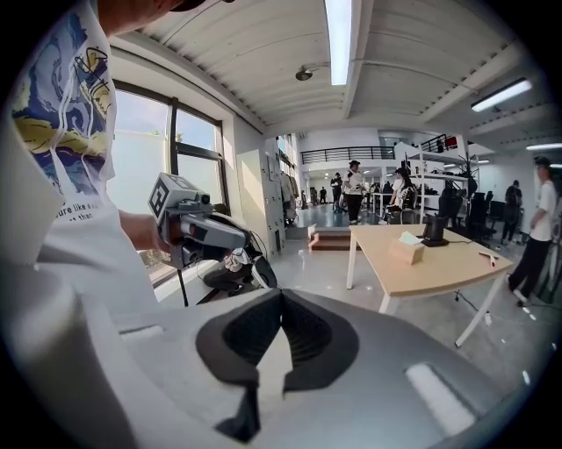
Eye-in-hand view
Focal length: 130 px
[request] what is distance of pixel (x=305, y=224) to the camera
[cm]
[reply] 360.8 centimeters
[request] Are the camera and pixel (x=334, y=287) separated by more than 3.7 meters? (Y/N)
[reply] N
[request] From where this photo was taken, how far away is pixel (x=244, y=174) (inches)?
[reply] 77.4 inches
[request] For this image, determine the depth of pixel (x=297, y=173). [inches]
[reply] 204.0 inches
